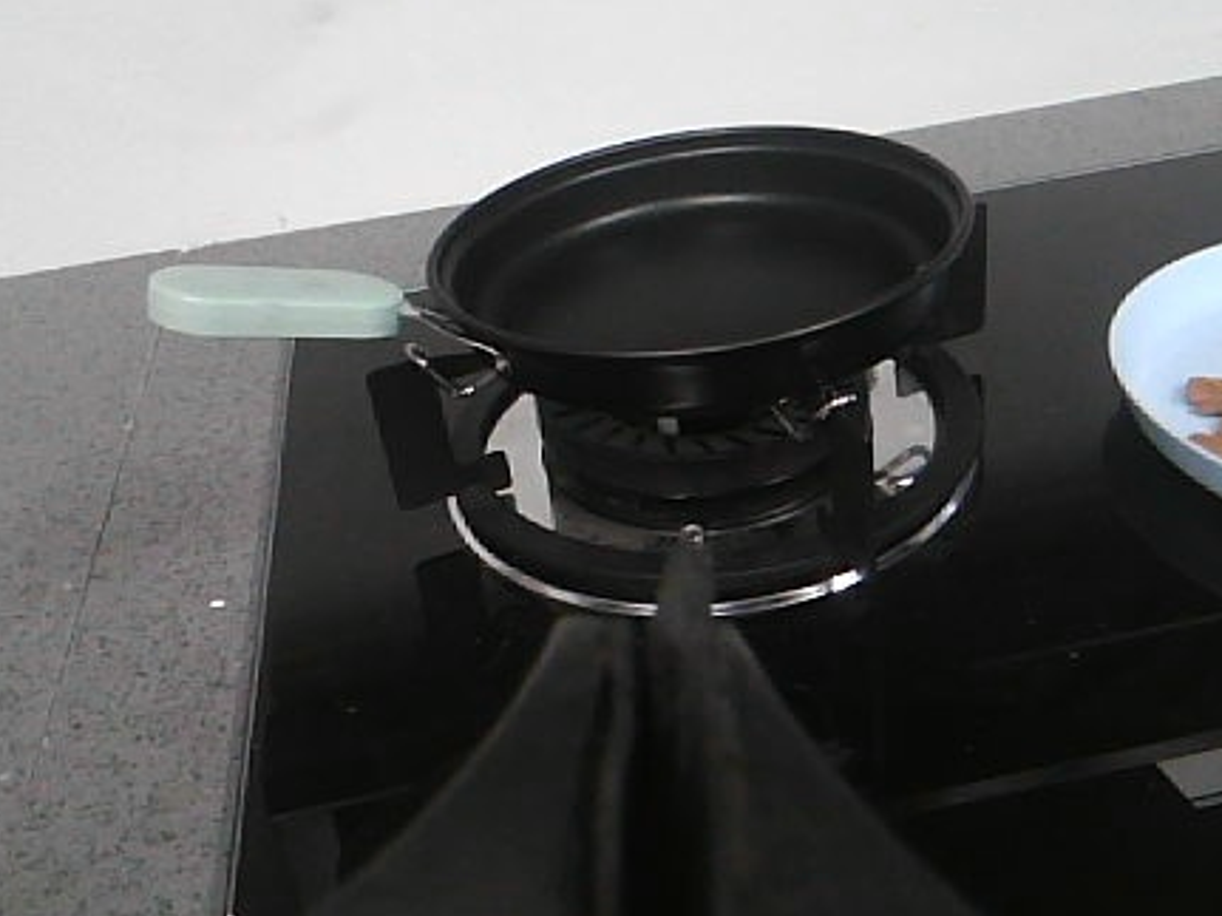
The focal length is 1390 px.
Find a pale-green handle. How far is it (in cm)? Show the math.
Location: (208, 302)
Edges: (148, 300), (404, 300)
Apparent size = 404 − 148 = 256 px
Physical size ≈ 6.3 cm
Distance = focal length × physical size / apparent size = 1390 × 6.3 / 256 = 34.2 cm
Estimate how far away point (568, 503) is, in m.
0.43
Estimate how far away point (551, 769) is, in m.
0.09
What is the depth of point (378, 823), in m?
0.35
